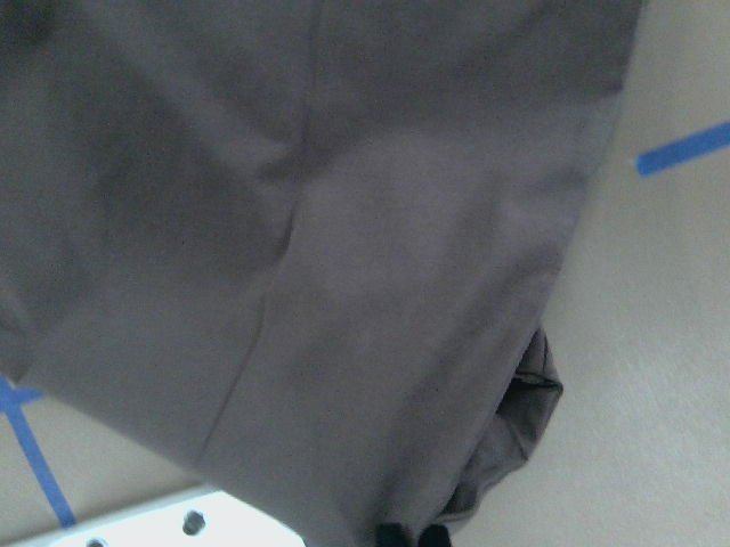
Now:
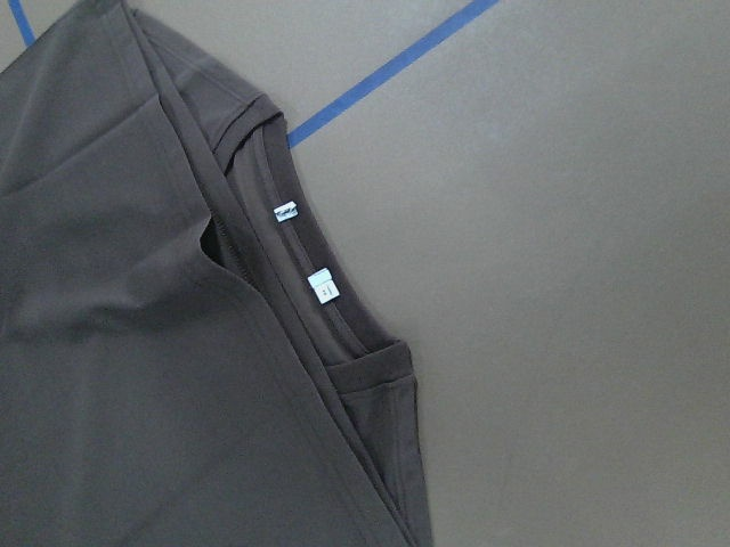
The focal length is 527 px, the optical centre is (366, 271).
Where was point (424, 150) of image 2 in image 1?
out of view
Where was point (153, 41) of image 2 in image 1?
out of view
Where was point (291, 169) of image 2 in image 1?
out of view
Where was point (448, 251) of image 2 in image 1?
out of view
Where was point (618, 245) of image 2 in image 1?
out of view
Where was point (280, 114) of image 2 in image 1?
out of view
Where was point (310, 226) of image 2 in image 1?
out of view
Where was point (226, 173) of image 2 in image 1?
out of view
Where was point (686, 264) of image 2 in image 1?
out of view
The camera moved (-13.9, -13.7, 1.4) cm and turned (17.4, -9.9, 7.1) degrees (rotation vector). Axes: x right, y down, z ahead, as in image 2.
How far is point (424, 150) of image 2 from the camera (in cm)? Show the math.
Match in image 1: out of view, so can't triangulate
Estimated depth: about 30.5 cm
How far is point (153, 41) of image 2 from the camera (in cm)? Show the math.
Match in image 1: out of view, so can't triangulate
Estimated depth: about 37.4 cm
